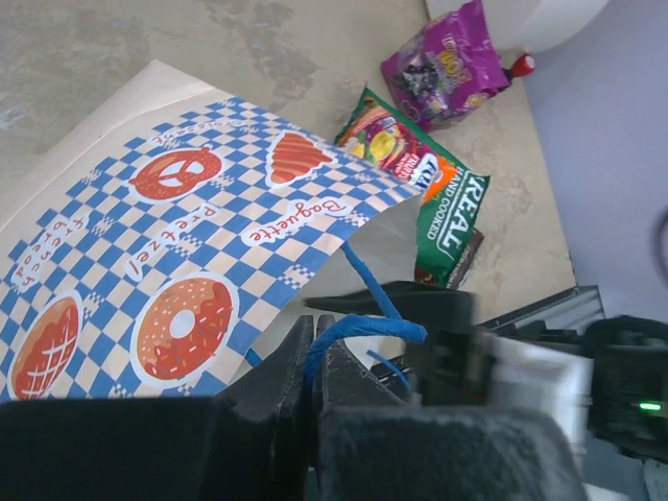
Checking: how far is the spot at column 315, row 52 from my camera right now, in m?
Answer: 0.589 metres.
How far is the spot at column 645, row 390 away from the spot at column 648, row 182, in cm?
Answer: 68.4 centimetres.
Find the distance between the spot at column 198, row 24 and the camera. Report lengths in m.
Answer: 0.510 metres.
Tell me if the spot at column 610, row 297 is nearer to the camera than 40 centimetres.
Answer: No.
